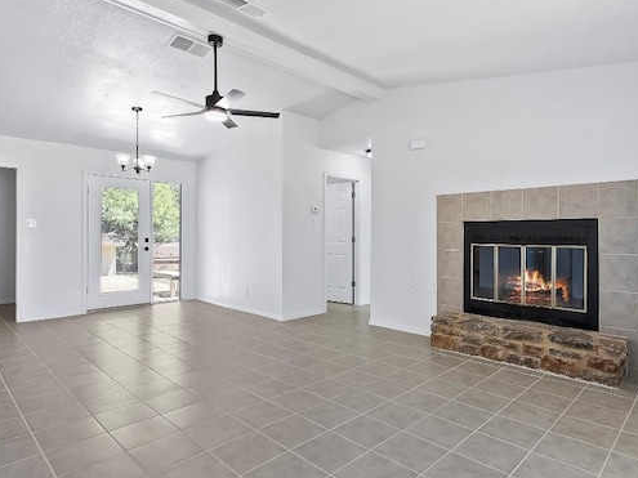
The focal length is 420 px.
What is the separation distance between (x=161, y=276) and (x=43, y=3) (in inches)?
233

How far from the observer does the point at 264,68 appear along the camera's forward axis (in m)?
4.72

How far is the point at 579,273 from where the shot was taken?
402 centimetres

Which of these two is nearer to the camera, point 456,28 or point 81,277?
point 456,28

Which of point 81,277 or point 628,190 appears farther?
point 81,277

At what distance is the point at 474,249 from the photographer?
4816mm

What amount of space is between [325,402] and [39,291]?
5262 millimetres

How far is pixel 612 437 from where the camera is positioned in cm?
267

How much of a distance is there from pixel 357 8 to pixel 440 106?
2.16 meters

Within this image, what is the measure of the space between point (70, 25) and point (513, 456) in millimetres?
4649

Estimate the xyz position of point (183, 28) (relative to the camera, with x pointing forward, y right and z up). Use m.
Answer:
(3.59, -1.15, 1.79)

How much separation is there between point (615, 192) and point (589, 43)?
1.35 m

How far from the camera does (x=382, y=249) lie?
5.66 meters

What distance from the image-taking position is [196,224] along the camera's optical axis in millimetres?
8180

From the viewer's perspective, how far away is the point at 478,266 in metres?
4.80

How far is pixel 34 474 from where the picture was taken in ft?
7.86

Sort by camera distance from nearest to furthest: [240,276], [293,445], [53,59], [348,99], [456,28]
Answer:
1. [293,445]
2. [456,28]
3. [53,59]
4. [348,99]
5. [240,276]

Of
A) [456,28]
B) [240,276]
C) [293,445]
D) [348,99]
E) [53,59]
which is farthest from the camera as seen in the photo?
[240,276]

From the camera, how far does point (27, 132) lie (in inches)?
238

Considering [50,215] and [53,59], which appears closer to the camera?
[53,59]

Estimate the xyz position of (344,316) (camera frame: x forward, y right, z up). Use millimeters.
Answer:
(6502, 405, -1184)

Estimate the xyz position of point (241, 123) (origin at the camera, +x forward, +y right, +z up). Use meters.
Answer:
(6.59, -1.20, 1.82)

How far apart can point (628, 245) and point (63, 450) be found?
4633 mm
